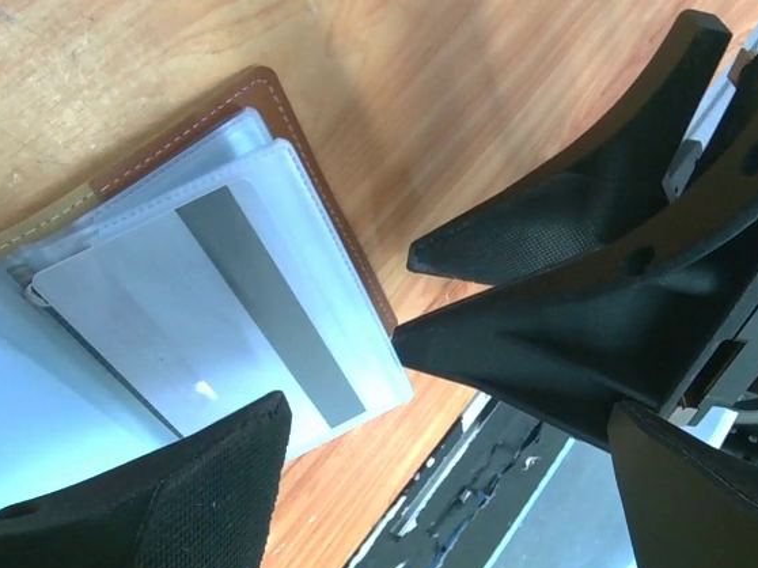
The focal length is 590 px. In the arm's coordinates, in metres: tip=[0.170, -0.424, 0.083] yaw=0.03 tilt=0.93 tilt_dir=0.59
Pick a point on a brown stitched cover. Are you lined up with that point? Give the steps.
Brown stitched cover: pixel (256, 89)
Spot straight below the gripper: (319, 341)
Error right in the picture ≈ -0.002 m
Error up in the picture ≈ 0.072 m
Picture right, in the arm's axes = (cos(yaw), sin(yaw)) = (cos(0.03), sin(0.03)) = (1.000, 0.030)
Picture up, in the arm's axes = (-sin(yaw), cos(yaw)) = (-0.030, 1.000)
Move = error right · picture right + error up · picture up = -0.002 · (1.000, 0.030) + 0.072 · (-0.030, 1.000) = (-0.004, 0.072) m
New position = tip + move = (0.170, -0.424) + (-0.004, 0.072) = (0.166, -0.352) m
Distance to move = √((-0.004)² + 0.072²) = 0.072 m
Lined up (within 0.02 m)? 0.072 ≥ 0.02, so no
